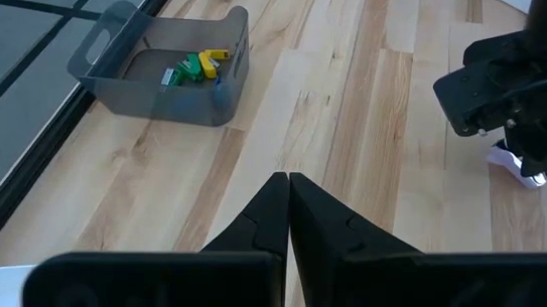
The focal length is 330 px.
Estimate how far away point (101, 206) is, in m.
0.362
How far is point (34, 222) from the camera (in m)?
0.359
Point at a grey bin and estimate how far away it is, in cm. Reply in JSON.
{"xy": [152, 41], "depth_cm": 48.8}
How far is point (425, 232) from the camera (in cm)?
31.3
